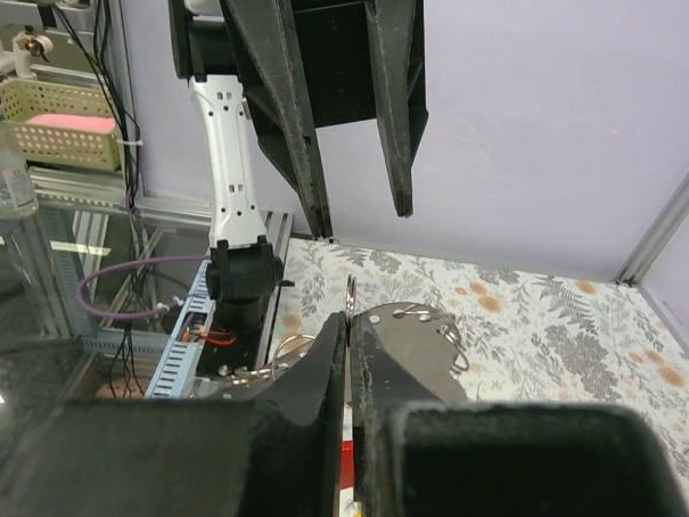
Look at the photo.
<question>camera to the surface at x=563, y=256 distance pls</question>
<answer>About 93.0 cm.</answer>
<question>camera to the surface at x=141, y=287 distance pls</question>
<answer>About 67.2 cm.</answer>
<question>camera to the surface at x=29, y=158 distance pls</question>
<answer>About 87.3 cm.</answer>
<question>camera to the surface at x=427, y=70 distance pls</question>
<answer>About 71.4 cm.</answer>
